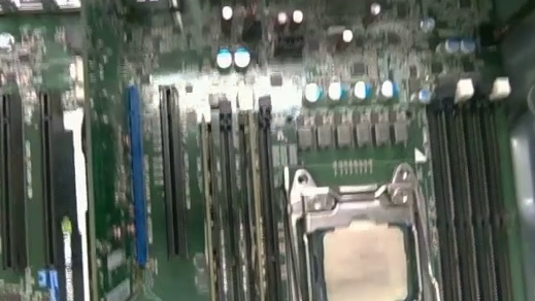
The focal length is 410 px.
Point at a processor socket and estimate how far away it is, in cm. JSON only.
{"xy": [363, 287], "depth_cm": 21.0}
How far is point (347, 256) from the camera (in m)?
0.211
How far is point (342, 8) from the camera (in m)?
0.220
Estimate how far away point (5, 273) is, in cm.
20.6
